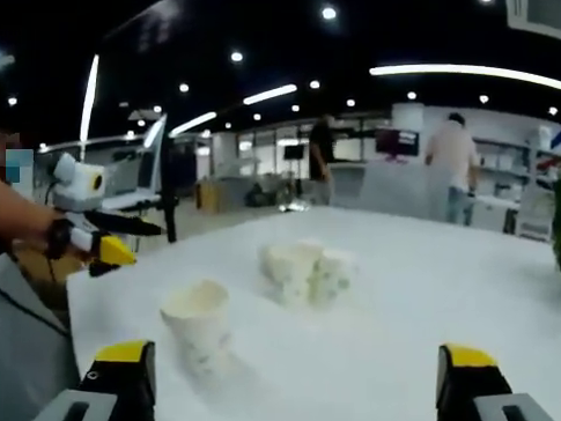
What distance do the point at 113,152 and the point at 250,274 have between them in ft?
22.004

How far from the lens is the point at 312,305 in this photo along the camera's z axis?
1.169 ft

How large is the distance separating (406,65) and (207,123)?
473.5 cm

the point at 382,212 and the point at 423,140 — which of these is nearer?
the point at 382,212

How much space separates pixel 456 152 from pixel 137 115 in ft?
20.316

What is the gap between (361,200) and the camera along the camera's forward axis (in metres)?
1.190

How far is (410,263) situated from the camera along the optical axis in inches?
19.82

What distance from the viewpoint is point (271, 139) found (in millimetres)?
5820

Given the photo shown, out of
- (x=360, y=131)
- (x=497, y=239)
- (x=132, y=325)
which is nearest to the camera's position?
(x=132, y=325)

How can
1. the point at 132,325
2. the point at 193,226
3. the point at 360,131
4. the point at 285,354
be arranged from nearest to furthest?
1. the point at 285,354
2. the point at 132,325
3. the point at 193,226
4. the point at 360,131

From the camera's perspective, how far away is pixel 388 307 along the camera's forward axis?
0.334 m

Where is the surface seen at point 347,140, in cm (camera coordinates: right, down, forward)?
(160.4, -173.4, 566.2)

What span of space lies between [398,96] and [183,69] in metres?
4.339

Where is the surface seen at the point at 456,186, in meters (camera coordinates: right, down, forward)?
(1.582, -0.264, 1.810)

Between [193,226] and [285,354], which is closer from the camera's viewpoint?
[285,354]

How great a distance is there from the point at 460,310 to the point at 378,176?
0.921 m

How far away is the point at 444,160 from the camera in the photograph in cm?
187.9

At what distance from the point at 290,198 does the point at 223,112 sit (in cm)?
276.7

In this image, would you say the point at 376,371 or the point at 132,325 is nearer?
the point at 376,371

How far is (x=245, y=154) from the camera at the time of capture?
588.8cm

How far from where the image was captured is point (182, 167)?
5.823 metres

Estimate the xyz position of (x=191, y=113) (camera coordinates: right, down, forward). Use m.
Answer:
(-2.299, -2.539, 5.719)

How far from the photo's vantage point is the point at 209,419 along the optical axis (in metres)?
0.154
